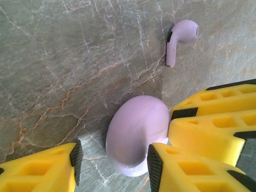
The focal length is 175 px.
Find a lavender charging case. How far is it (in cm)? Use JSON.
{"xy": [137, 132], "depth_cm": 9.1}
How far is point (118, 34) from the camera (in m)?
0.093
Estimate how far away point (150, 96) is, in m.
0.106
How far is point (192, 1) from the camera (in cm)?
13.0
